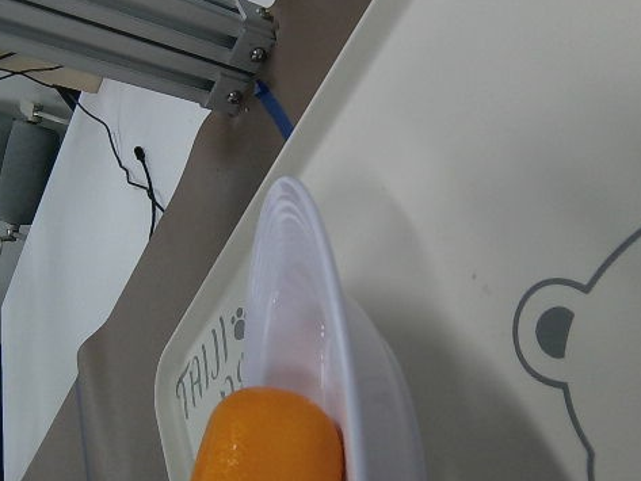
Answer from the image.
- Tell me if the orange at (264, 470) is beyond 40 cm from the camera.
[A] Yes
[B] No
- B
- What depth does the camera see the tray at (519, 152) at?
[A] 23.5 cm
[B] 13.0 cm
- A
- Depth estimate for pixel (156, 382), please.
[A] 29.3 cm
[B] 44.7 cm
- B
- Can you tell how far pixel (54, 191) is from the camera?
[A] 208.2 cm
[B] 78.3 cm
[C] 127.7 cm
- C
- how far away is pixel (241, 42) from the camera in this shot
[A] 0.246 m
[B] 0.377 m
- B
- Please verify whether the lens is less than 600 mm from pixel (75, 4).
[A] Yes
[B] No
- A
